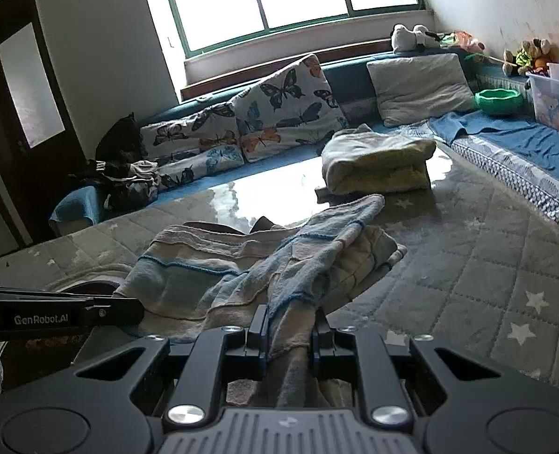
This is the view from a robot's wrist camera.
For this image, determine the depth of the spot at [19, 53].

About 6.3 feet.

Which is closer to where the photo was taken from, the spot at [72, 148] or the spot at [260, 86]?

The spot at [260, 86] is nearer.

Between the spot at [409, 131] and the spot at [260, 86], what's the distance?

approx 2.7 feet

